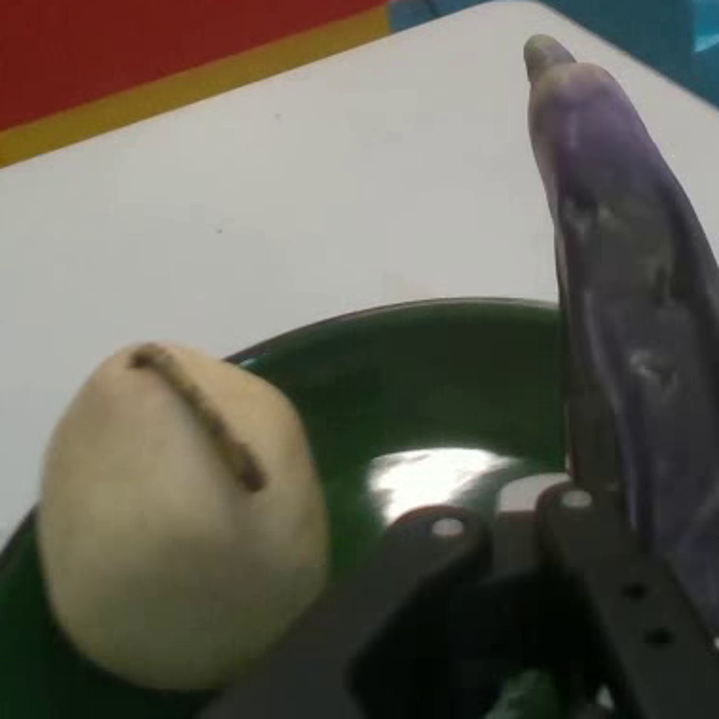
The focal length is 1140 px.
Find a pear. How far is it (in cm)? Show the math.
Location: (184, 543)
Edges: (38, 516), (325, 516)
Size in pixels = 325 - 38 = 287 px
Real size ≈ 6.7 cm
Depth = focal length · real size / size in pixels = 1140 · 6.7 / 287 = 26.6 cm
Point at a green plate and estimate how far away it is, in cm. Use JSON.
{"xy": [429, 405], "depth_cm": 36.3}
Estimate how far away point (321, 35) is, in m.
0.866
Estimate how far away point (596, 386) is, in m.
0.178
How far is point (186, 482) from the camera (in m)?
0.260
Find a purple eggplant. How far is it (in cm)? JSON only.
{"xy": [661, 435], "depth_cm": 17.2}
